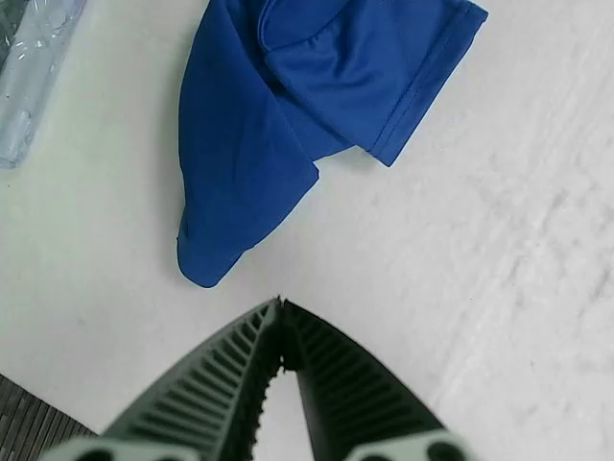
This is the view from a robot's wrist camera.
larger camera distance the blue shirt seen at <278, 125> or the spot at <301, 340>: blue shirt seen at <278, 125>
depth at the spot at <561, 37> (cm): 26
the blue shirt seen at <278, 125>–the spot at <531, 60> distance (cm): 16
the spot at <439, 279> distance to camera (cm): 28
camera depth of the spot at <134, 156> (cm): 32
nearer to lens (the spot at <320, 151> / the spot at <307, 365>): spot at <307, 365>
